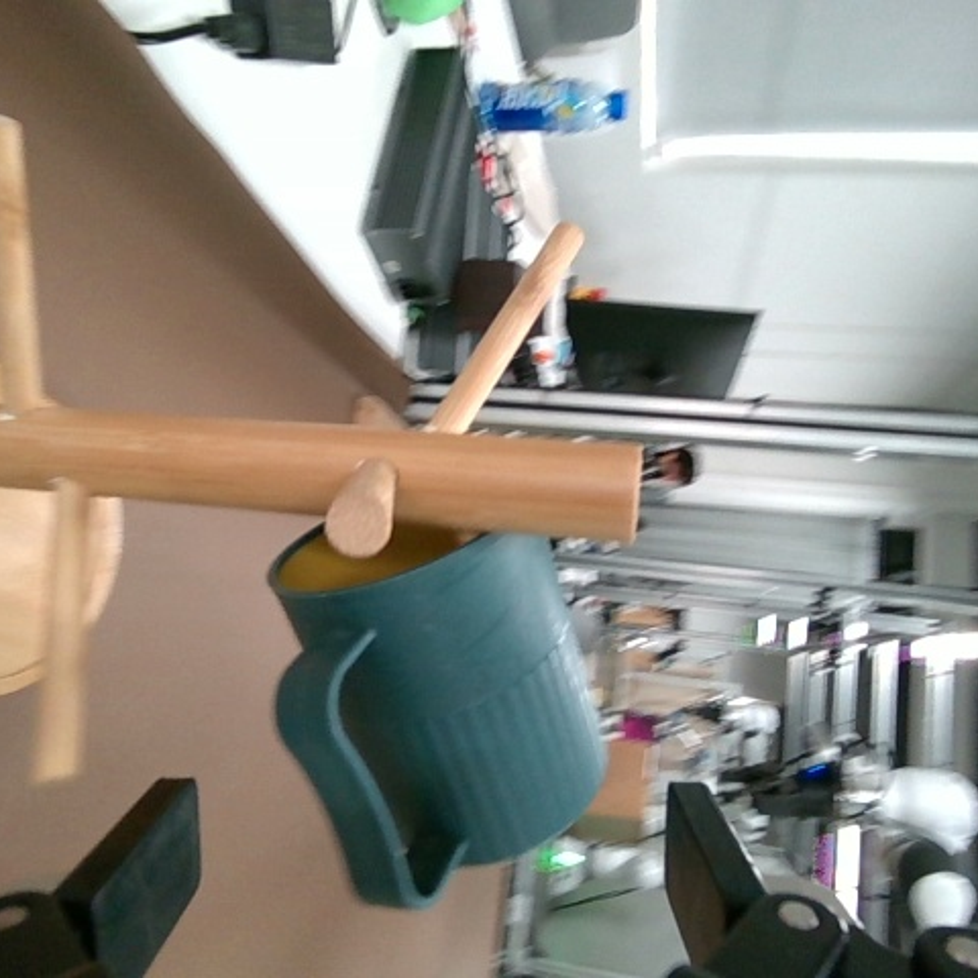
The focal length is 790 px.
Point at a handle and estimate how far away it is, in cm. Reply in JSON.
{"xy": [392, 877], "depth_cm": 19.3}
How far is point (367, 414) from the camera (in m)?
0.769
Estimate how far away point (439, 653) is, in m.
0.200
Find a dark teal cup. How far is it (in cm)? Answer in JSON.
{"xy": [437, 718], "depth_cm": 20.8}
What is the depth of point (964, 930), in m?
0.100
